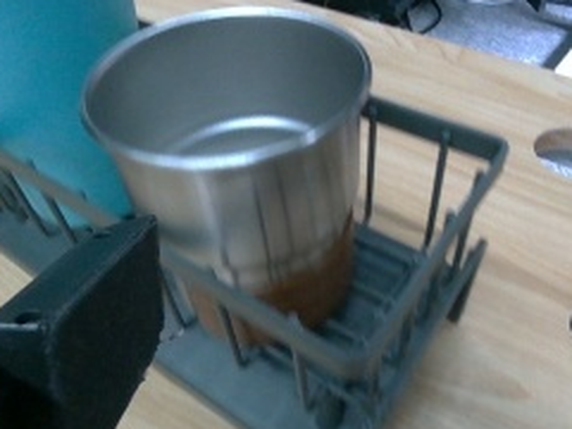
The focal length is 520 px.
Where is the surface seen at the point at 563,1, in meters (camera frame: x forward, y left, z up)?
(1.759, -0.972, 0.747)

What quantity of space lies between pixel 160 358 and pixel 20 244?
104mm

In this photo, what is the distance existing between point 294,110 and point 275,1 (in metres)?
0.342

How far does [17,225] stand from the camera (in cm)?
27.0

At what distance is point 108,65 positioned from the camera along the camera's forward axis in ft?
0.501

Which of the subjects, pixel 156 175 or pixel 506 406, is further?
pixel 506 406

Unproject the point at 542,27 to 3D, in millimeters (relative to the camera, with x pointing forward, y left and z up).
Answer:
(1651, -839, 613)

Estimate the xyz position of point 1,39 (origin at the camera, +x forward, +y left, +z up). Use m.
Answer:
(0.155, 0.082, 0.051)

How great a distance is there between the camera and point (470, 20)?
67.82 inches

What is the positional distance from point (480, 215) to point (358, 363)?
0.618ft

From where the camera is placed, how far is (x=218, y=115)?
0.184 meters

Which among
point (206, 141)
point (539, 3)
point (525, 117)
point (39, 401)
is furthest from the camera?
point (539, 3)

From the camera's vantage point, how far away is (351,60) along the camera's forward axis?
0.152 m

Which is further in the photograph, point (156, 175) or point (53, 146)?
point (53, 146)

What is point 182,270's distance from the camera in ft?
0.455

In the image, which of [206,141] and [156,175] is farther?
[206,141]

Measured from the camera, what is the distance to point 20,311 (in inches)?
2.55

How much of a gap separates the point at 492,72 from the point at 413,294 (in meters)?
0.303

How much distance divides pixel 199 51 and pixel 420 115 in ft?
0.248

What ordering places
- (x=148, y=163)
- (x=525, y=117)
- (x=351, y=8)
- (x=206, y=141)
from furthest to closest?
(x=351, y=8), (x=525, y=117), (x=206, y=141), (x=148, y=163)

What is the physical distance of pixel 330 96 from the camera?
16.8cm

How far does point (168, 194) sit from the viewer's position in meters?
0.131

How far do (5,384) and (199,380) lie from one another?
0.148 m
